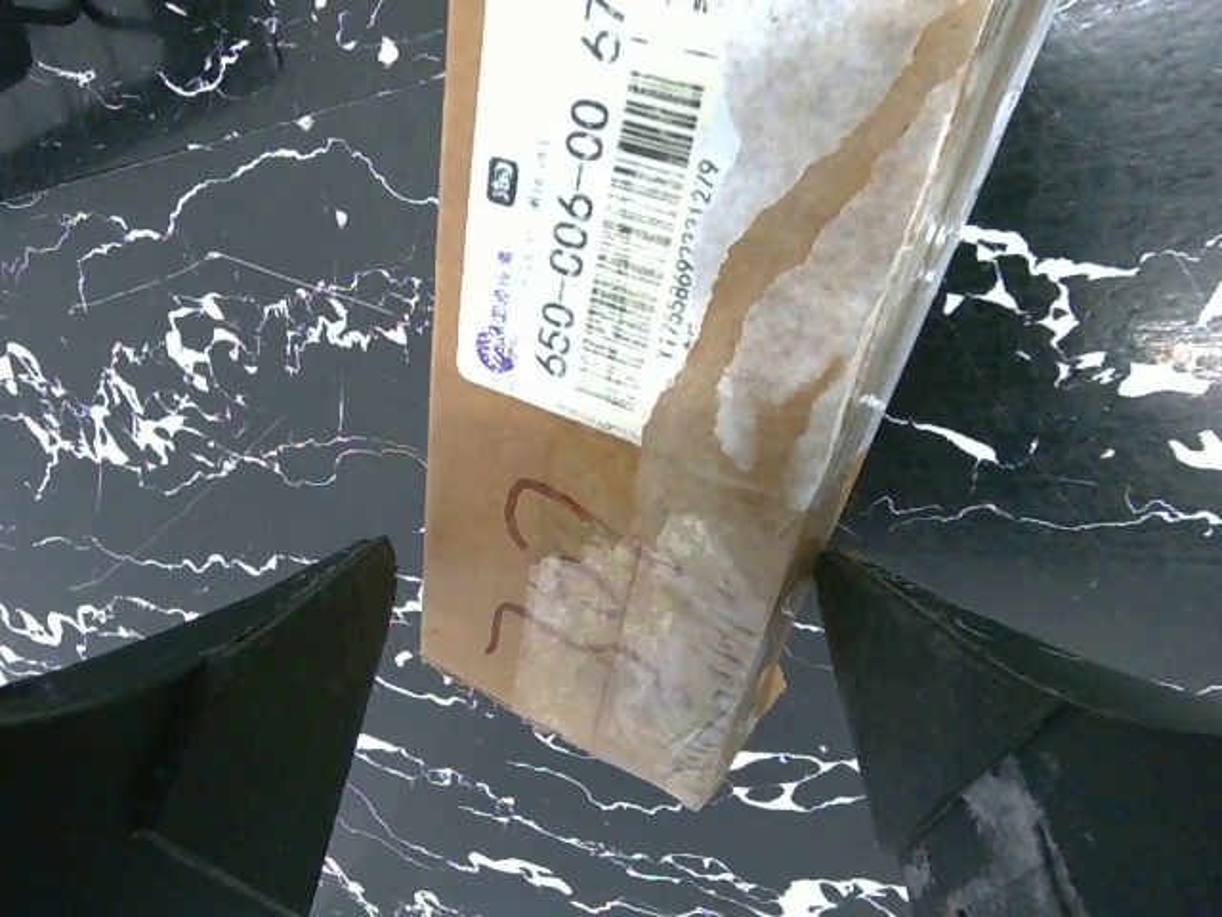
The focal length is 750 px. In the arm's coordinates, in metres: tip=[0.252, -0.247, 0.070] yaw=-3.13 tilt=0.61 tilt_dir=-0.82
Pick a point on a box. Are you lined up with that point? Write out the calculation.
Box: at (707, 199)
Where the gripper would land, going straight down: (604, 562)
Offset right in the picture ≈ 0.022 m
Offset up in the picture ≈ 0.071 m
Picture right, in the arm's axes = (cos(yaw), sin(yaw)) = (cos(-3.13), sin(-3.13)) = (-1.000, -0.012)
Picture up, in the arm's axes = (-sin(yaw), cos(yaw)) = (0.012, -1.000)
Move = offset right × picture right + offset up × picture up = 0.022 × (-1.000, -0.012) + 0.071 × (0.012, -1.000) = (-0.021, -0.071) m
Target = tip + move = (0.252, -0.247) + (-0.021, -0.071) = (0.231, -0.318) m
Length of the move = √((-0.021)² + (-0.071)²) = 0.074 m
Lined up (within 0.02 m)? 0.074 ≥ 0.02, so no
